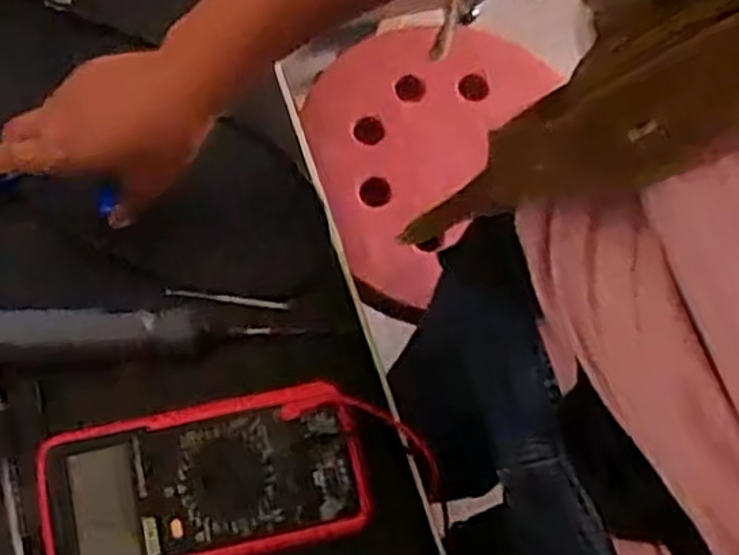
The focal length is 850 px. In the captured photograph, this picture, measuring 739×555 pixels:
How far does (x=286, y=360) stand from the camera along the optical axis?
542 mm

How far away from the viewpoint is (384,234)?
32.62 inches

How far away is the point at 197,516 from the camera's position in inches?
19.26

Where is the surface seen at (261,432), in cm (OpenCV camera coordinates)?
(-6.7, 8.9, 50.6)

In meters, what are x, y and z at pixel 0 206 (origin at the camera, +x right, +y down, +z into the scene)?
(-0.240, -0.045, 0.514)

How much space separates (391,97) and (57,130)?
18.51 inches

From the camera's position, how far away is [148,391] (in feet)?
1.731

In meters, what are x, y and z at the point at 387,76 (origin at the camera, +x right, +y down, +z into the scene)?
(0.014, -0.206, 0.866)

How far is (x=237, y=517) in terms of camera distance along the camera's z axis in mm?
494

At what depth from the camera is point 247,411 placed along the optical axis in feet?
1.669

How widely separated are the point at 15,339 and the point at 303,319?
0.593ft

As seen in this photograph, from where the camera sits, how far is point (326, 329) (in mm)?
547

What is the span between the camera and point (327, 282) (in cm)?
55.6

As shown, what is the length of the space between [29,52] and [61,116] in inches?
7.48

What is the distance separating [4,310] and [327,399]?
0.205 m

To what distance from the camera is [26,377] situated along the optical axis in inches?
19.98
